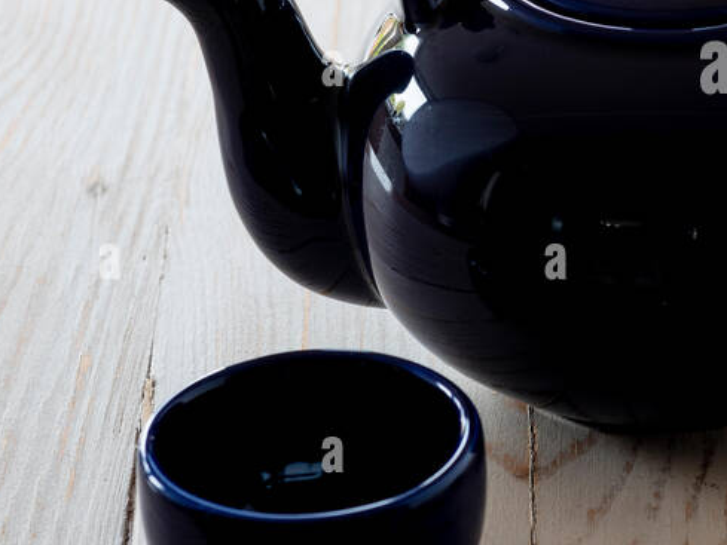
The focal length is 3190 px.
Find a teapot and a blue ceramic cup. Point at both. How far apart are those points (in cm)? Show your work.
Teapot: pixel (619, 72), depth ≈ 72.0 cm
Blue ceramic cup: pixel (315, 499), depth ≈ 75.1 cm
Gap in the image plane ≈ 12.4 cm
Depth gap = 75.1 - 72.0 = 3.1 cm
Straight-line distance = √(gap in the image plane² + depth gap²) = √(12.4² + 3.1²) = 12.8 cm
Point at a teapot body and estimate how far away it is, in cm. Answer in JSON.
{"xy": [665, 198], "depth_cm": 71.4}
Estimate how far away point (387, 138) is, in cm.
74.0
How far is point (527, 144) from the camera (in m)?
0.719
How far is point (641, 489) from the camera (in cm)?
77.4
